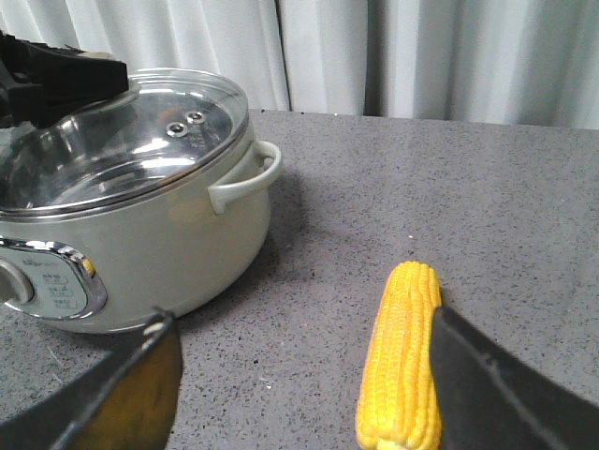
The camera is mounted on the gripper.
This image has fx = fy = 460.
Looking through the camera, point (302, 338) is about 36.5 centimeters away.
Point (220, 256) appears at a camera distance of 36.4 centimeters.
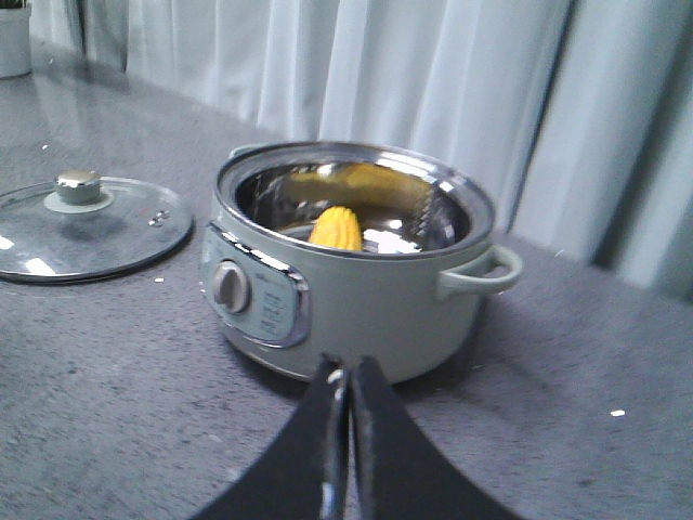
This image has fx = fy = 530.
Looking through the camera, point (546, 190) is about 69.3 centimeters away.
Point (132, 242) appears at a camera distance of 57.2 centimeters.
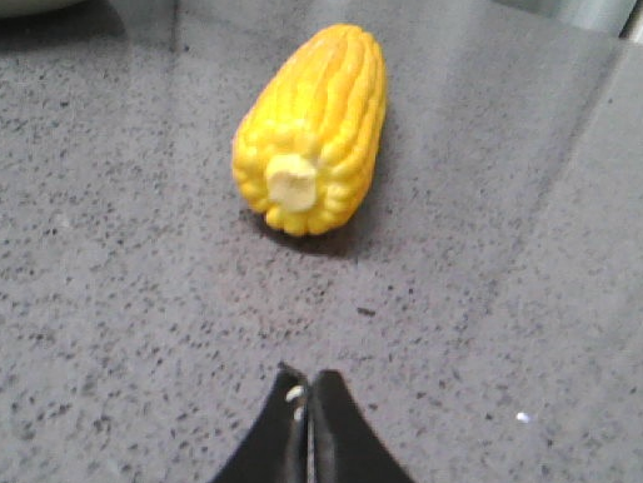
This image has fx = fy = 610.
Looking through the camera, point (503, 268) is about 24.0 centimeters away.
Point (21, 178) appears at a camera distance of 22.0 centimeters.
